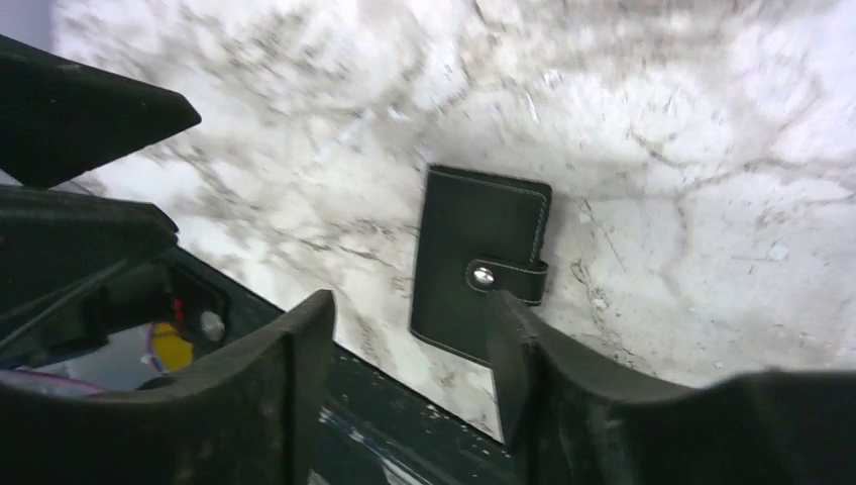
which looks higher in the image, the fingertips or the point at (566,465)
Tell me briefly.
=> In the image, the fingertips appear higher than the point at (566,465).
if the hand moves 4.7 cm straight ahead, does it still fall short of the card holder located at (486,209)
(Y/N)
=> Y
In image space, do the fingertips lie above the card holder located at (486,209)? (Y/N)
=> N.
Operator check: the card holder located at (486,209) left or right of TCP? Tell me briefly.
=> Should be right.
